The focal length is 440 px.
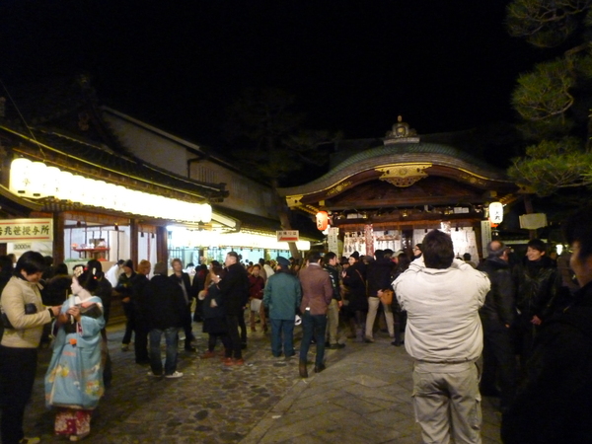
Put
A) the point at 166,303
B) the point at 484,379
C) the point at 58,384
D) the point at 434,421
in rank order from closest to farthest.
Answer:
the point at 434,421
the point at 58,384
the point at 484,379
the point at 166,303

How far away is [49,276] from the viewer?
8.75m

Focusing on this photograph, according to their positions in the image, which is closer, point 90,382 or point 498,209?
point 90,382

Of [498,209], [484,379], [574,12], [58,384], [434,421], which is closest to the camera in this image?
[434,421]

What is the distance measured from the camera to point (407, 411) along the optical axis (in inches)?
216

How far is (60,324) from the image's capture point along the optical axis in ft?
15.7

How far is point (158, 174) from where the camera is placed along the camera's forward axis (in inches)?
557

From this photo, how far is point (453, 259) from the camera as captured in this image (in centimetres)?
328

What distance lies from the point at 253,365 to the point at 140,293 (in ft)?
7.89

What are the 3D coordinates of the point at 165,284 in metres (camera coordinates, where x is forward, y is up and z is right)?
(7.02, -0.99, -2.06)

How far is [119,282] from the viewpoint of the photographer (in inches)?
370

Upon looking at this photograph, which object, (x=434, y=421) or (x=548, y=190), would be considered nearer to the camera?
(x=434, y=421)

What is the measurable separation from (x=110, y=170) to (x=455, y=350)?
31.5 ft

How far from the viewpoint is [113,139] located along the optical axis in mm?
15250

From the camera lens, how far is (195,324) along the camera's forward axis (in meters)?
13.5

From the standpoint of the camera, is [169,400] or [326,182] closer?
[169,400]

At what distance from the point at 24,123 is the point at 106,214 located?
440cm

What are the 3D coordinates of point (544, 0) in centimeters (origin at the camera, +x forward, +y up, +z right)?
(1002, 499, 559)

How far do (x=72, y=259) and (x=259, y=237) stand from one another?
10082 millimetres

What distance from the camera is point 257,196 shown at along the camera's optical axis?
26.7m

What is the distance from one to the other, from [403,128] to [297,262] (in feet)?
19.7

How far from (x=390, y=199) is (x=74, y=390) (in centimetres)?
1271

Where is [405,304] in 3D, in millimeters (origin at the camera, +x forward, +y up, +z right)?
(3342, -619, 819)
